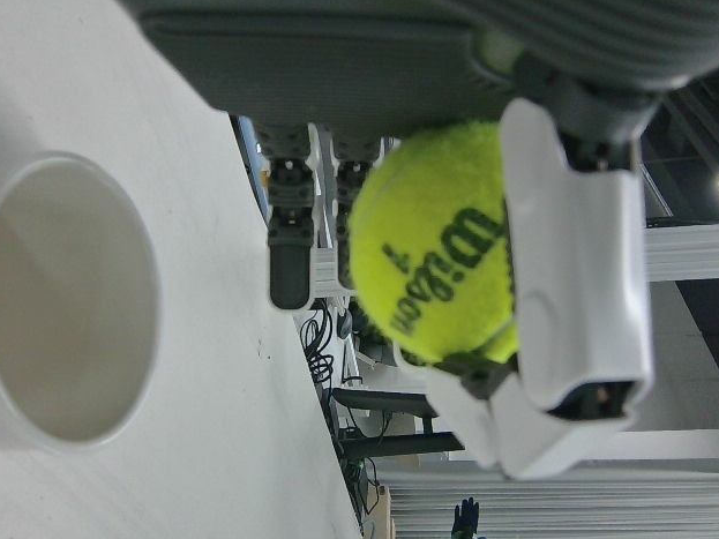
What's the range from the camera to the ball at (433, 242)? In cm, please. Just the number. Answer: 11.2
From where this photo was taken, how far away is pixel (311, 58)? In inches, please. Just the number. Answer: 3.5
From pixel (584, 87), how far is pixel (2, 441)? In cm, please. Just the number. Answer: 16.4
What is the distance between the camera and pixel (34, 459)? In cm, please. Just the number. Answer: 26.4
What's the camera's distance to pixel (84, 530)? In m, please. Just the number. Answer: 0.299
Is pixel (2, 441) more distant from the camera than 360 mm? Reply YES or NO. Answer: NO
